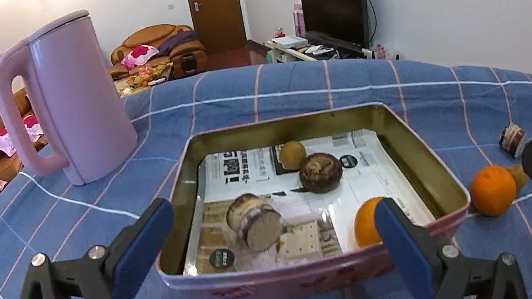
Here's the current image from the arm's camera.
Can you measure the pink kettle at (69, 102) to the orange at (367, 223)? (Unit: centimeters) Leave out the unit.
32.9
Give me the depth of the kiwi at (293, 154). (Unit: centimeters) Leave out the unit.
22.3
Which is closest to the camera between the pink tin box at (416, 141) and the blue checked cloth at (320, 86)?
pink tin box
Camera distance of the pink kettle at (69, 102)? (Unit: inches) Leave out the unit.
8.5
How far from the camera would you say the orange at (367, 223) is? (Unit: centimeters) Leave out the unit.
14.1
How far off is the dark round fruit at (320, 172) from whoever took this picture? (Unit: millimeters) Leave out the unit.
197
